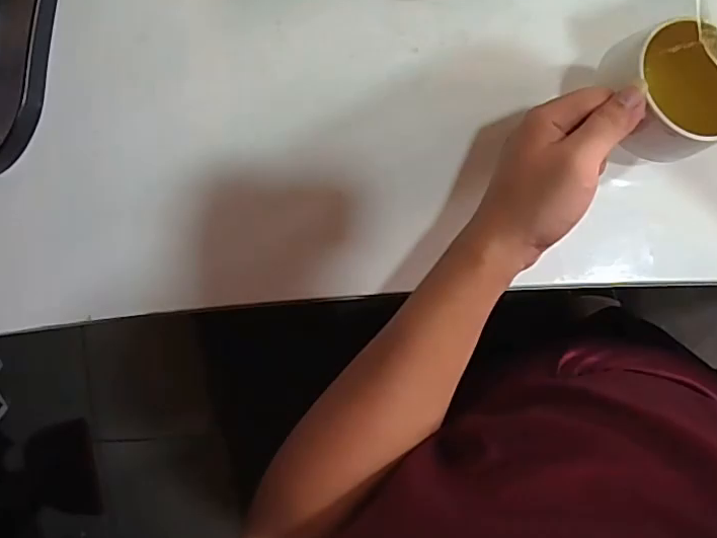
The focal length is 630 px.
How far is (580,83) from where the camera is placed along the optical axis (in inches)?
16.92

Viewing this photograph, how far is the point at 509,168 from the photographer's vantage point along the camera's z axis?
1.113 ft

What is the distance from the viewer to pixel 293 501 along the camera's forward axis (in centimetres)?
33.5

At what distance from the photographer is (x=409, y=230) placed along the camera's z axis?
1.482ft

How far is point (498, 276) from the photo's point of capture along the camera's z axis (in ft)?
1.107
